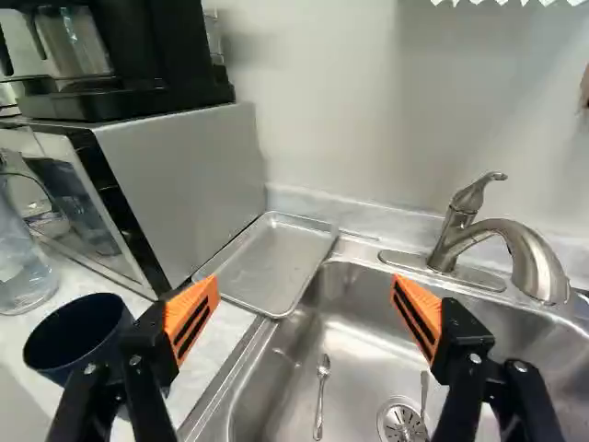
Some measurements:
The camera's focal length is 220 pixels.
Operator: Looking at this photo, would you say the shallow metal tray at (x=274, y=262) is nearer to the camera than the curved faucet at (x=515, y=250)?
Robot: No.
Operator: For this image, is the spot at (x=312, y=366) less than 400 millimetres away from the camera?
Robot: No.
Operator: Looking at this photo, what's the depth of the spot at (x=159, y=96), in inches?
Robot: Approx. 13.5 inches.
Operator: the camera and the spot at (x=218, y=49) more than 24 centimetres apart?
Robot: Yes.
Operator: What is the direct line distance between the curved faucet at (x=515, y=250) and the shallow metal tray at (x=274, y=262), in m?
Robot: Approx. 0.426 metres.
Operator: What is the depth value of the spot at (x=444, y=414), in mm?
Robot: Approx. 83 millimetres.
